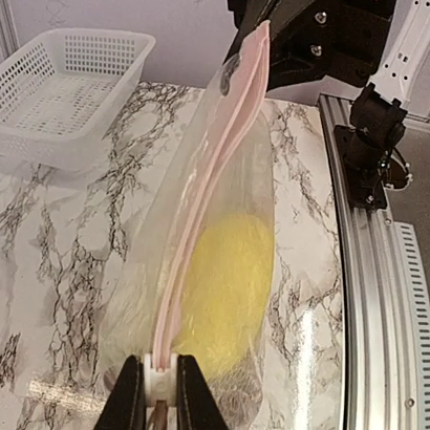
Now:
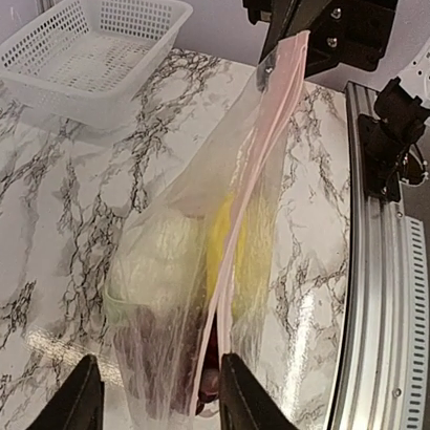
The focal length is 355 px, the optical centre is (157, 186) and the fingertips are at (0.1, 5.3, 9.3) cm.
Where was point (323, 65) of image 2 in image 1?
[304, 75]
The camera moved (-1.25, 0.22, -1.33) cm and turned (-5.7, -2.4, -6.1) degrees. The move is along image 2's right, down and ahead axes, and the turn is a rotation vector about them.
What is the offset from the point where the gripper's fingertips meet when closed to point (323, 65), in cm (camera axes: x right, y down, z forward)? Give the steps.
Match in image 1: (304, 75)
Lens distortion: too large to triangulate
Depth ≈ 19.0 cm
Right of the camera ≈ 10.0 cm
Down from the camera ≈ -7.3 cm
From the fingertips = (right, down, depth) − fingertips = (10.0, -7.3, 19.0) − (0.1, 5.3, 9.3) = (9.9, -12.6, 9.7) cm
Is that point where the fingertips would close? no
